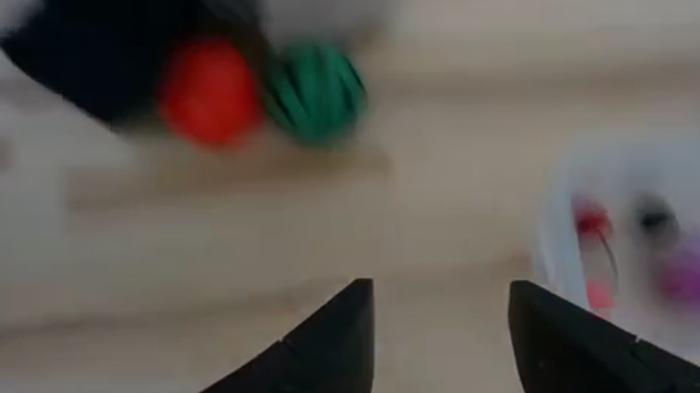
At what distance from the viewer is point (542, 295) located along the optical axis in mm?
90

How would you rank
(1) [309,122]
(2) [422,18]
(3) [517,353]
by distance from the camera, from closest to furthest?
(3) [517,353] < (1) [309,122] < (2) [422,18]

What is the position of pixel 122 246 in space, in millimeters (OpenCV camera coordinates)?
(-136, 31, 303)

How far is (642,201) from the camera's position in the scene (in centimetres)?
31.9

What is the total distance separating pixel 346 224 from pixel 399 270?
45 mm

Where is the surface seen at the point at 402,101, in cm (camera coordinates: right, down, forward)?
(3.7, -6.5, 33.5)

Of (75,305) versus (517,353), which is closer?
(517,353)

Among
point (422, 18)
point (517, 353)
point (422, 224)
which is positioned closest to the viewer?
point (517, 353)

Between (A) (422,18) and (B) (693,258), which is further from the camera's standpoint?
(A) (422,18)

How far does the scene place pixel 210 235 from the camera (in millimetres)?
306

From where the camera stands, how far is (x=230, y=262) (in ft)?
0.989

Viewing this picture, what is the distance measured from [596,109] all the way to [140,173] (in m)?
0.314

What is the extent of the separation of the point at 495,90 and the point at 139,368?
29.0cm

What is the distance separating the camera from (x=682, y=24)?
361mm

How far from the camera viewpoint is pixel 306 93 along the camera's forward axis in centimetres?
27.4

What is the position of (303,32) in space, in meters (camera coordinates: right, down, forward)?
(-0.027, -0.098, 0.297)

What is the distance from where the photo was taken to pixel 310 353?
0.070 meters

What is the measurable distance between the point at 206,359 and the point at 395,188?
0.509ft

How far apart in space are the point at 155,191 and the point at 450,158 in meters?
0.190

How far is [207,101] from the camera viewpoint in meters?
0.272

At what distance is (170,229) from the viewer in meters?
0.306

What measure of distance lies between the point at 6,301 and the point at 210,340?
117mm

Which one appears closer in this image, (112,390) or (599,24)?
(112,390)
